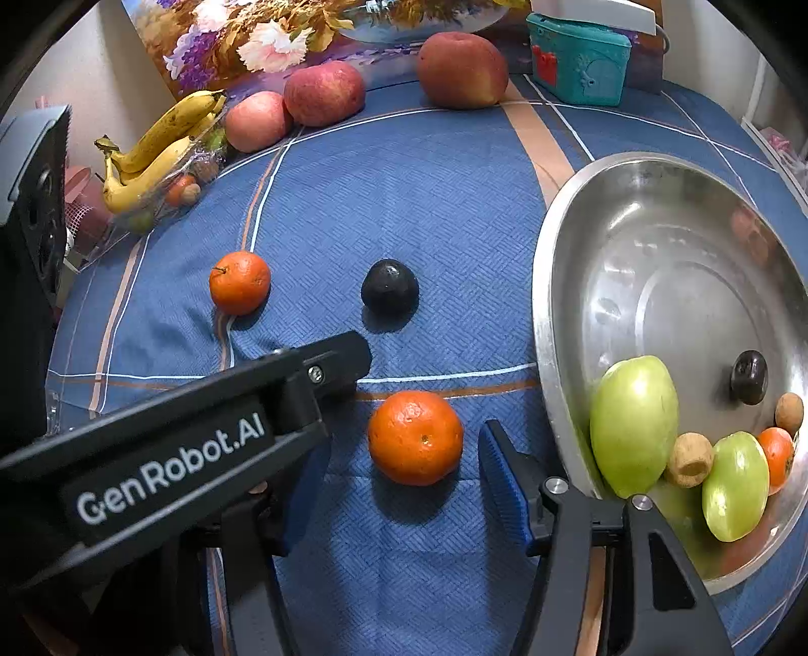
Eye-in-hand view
The metal bowl at x=652, y=260, compared to the small dark round plum at x=391, y=285, appears on the right side in the image.
direction to move the metal bowl at x=652, y=260 to reach the orange at x=413, y=431, left or right: left
Vertical direction in the photo, the orange at x=413, y=431 to the small dark round plum at x=391, y=285: up.
The answer for where the metal bowl at x=652, y=260 is vertically in the image relative to the orange at x=413, y=431 is up.
